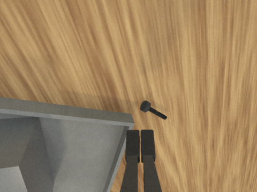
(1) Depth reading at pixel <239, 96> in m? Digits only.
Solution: 0.175
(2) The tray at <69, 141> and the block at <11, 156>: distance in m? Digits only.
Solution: 0.053
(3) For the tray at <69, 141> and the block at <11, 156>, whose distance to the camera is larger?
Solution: tray
